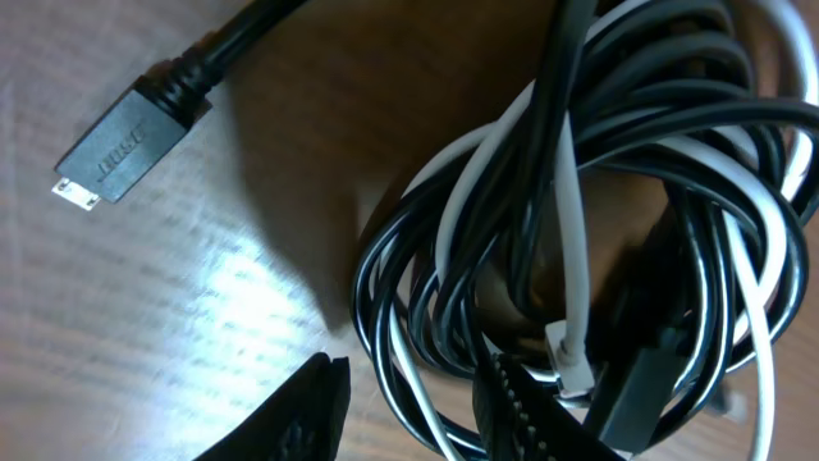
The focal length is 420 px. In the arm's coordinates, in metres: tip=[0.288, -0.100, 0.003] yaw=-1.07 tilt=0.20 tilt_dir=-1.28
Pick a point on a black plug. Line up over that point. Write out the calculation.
Black plug: at (151, 115)
Where the gripper would land: (404, 364)
Gap right in the image ~ -0.042 m
Gap up in the image ~ 0.058 m
Image right, in the arm's axes = (cos(yaw), sin(yaw)) = (cos(-1.07), sin(-1.07)) = (0.480, -0.877)
Image up, in the arm's axes = (-sin(yaw), cos(yaw)) = (0.877, 0.480)
Move = gap right * image right + gap up * image up = -0.042 * (0.480, -0.877) + 0.058 * (0.877, 0.480) = (0.031, 0.065) m
New position = tip + move = (0.288, -0.100) + (0.031, 0.065) = (0.319, -0.035) m
Distance to move = sqrt(0.031**2 + 0.065**2) = 0.072 m
Lined up before moving (within 0.02 m)? 0.072 >= 0.02, so no
